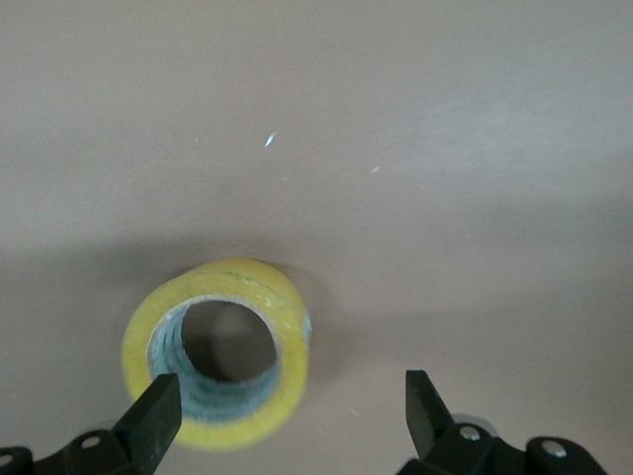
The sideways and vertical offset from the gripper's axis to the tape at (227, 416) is 0.044 metres left and 0.055 metres down.
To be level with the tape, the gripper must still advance 0.061 metres.
